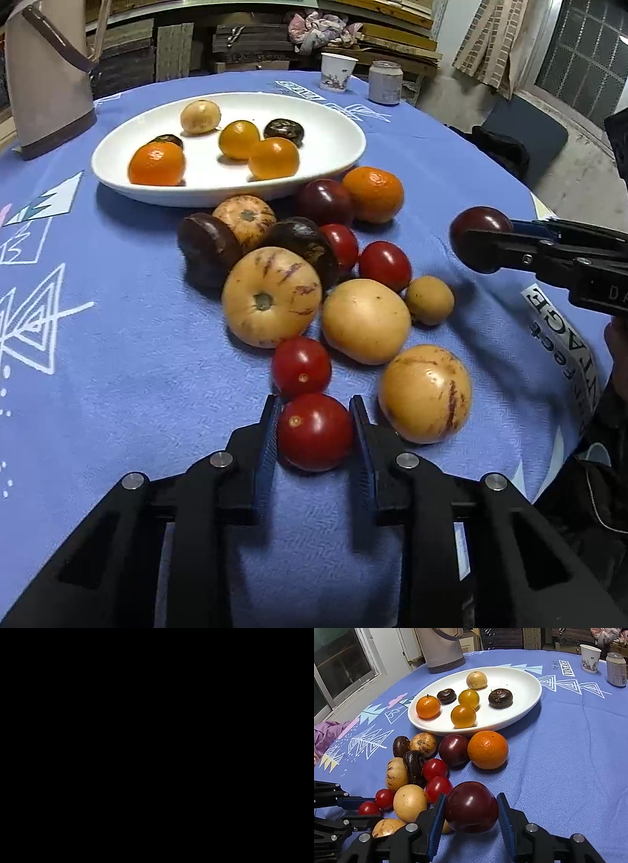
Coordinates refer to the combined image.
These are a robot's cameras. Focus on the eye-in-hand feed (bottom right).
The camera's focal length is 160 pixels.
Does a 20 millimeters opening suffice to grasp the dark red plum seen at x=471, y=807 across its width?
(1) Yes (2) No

(2) No

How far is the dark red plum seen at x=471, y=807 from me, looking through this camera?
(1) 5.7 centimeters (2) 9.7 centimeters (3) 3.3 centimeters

(2) 9.7 centimeters

